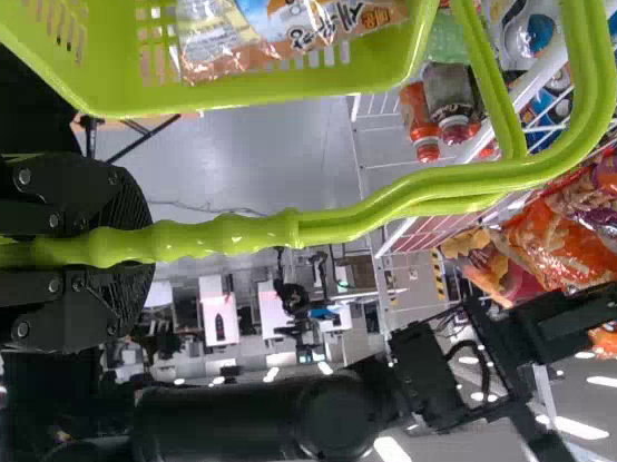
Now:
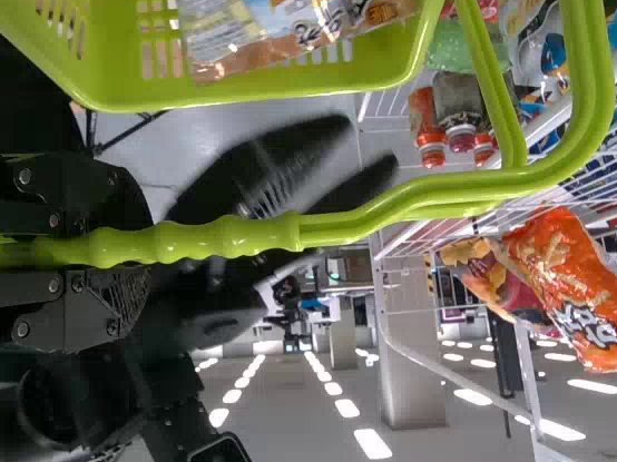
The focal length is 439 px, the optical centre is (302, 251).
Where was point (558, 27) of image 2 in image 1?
[542, 8]
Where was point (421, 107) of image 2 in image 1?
[413, 102]
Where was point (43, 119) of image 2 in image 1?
[44, 140]
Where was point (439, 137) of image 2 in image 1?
[432, 131]
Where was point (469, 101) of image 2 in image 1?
[459, 92]
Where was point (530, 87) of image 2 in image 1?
[517, 71]
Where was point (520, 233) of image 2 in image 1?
[519, 220]
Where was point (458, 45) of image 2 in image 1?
[443, 34]
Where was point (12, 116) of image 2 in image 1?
[13, 138]
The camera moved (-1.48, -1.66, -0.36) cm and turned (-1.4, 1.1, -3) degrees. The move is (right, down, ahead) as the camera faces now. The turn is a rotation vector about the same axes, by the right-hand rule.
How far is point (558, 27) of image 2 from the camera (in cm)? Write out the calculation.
Match in image 1: (542, 8)
Lens distortion: small
Corrected for the turn = (542, 8) rotated by (1.4, -1.1, 3) degrees = (547, 9)
Disparity in y = 9 − 27 = -18 px
Pixels from centre = 9 − 251 = -242 px
Depth = (focal length × move down − pixels from centre × move ahead) / disparity = (439 × (-1.66) − (-242) × (-0.36)) / (-18) = (-728.74 − 87.12) / (-18) = -815.86 / (-18) = 45.3 cm
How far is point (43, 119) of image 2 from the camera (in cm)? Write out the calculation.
Match in image 1: (44, 140)
Lens distortion: small
Corrected for the turn = (44, 140) rotated by (1.4, -1.1, 3) degrees = (37, 113)
Disparity in x = 37 − 43 = -6 px, too small to triangulate
Depth by eye ≈ 123.9 cm
